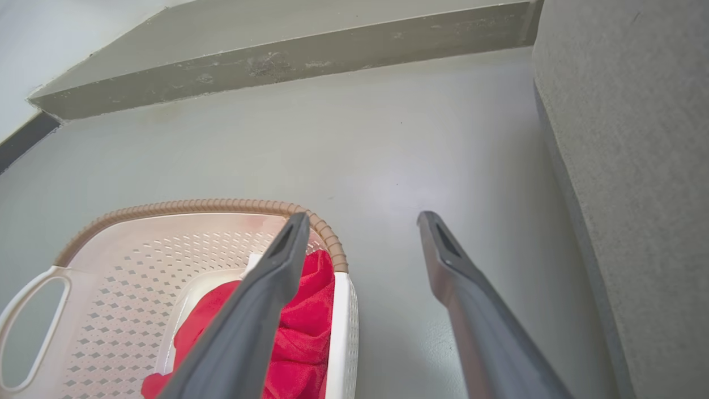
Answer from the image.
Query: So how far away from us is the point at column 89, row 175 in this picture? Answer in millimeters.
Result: 520 millimeters.
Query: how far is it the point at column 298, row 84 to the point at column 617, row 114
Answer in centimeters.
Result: roughly 46.3 centimeters
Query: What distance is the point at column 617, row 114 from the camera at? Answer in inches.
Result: The depth is 5.9 inches.
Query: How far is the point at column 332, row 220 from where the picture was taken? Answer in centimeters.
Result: Looks like 35.1 centimeters.
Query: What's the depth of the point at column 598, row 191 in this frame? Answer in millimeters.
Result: Depth: 173 millimeters.
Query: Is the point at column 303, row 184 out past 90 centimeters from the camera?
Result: Nope.
